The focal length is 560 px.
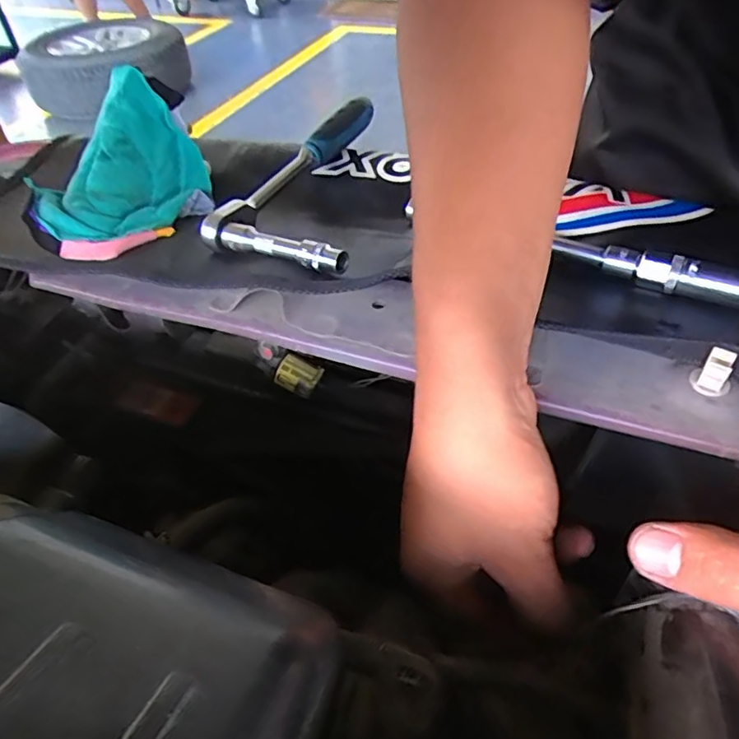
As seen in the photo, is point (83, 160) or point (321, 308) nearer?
point (321, 308)

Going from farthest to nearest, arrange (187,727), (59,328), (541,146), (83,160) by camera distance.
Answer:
(59,328) → (83,160) → (541,146) → (187,727)

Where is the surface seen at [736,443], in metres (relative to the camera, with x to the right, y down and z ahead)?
(0.165, 0.033, 0.253)

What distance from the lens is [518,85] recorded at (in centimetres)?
25.6

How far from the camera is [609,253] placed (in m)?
0.340

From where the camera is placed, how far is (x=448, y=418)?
0.741 ft

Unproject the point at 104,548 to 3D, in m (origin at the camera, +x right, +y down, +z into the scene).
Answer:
(-0.073, 0.050, 0.156)

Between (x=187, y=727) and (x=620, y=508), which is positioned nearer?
(x=187, y=727)

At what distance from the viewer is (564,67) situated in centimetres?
27.3

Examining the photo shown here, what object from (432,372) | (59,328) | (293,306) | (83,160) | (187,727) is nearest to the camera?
(187,727)

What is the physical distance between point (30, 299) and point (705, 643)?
20.31 inches

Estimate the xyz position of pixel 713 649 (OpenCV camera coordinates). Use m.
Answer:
(0.105, 0.086, 0.173)

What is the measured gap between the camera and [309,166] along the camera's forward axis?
42.6cm

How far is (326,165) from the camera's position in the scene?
1.441 feet

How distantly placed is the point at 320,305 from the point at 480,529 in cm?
16.2

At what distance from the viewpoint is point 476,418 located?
221mm

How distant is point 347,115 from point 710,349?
311mm

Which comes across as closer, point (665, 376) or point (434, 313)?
point (434, 313)

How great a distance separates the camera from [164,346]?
0.434 meters

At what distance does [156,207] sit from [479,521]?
317 mm

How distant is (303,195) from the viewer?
44.4 cm

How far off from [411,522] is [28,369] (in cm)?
32.5

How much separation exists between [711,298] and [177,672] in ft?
1.061
